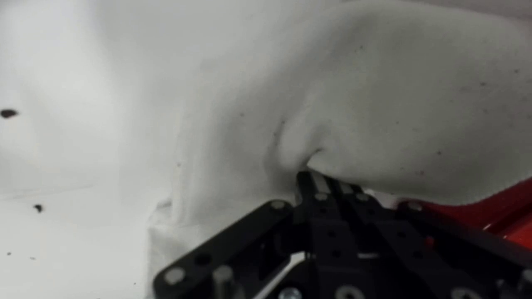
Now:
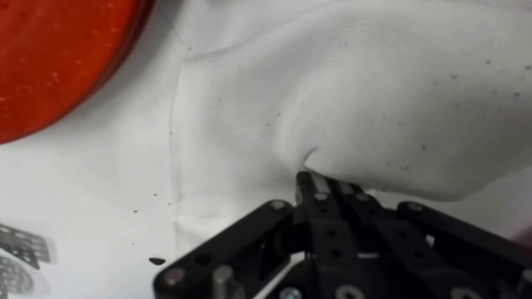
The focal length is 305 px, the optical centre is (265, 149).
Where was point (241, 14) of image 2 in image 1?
[23, 23]
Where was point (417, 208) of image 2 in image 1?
on the gripper
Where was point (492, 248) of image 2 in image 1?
on the gripper
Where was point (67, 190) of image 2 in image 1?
out of view
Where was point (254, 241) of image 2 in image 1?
on the gripper
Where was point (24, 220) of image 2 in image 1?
out of view
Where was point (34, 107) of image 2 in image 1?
out of view
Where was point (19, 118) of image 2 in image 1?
out of view
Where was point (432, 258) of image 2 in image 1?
on the gripper
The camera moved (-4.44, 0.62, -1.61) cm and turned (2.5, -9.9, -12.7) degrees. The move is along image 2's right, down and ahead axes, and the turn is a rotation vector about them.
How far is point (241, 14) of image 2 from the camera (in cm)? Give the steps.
Match in image 1: (23, 23)
Lens distortion: small
Corrected for the turn = (23, 23) rotated by (-2.5, 9.9, 12.7) degrees = (129, 11)
Parallax in x = 129 - 241 = -112 px
Pixels from centre = 129 - 265 = -136 px
Depth = (focal length * move right - pixels from centre * move ahead) / parallax = (305 * (-4.44) - (-136) * (-1.61)) / (-112) = (-1354.2 - 218.96) / (-112) = -1573.16 / (-112) = 14.0 cm
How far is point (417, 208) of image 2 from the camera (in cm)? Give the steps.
Match in image 1: it moves with the camera, so can't triangulate
Estimated depth ~ 12.0 cm
